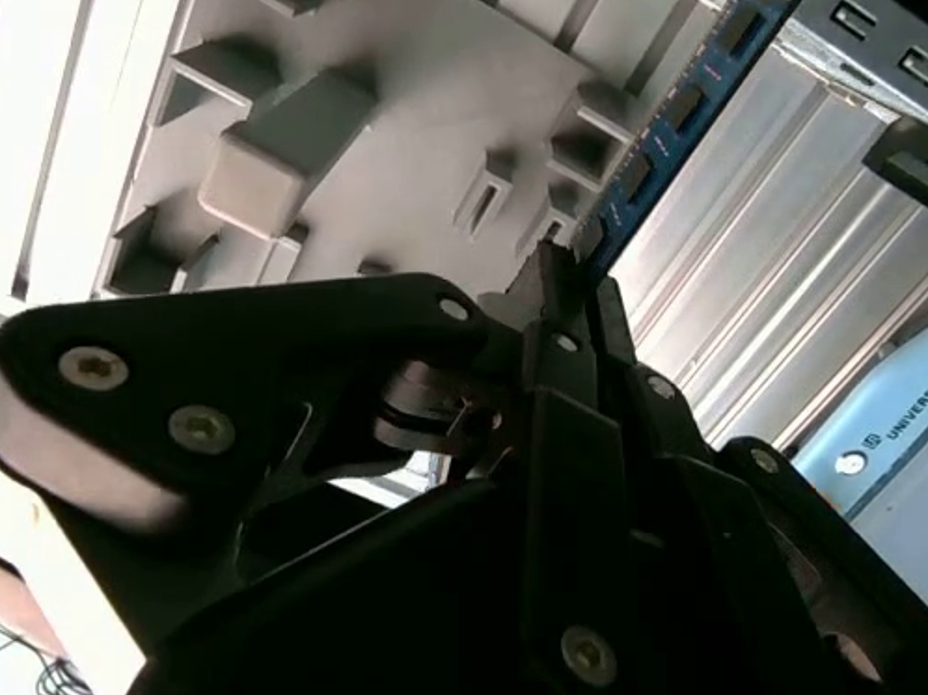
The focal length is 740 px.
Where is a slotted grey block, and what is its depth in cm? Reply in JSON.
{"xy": [233, 73], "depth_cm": 32.3}
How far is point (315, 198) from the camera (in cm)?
37.3
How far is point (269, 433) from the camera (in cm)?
7.9
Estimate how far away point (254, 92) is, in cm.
32.0
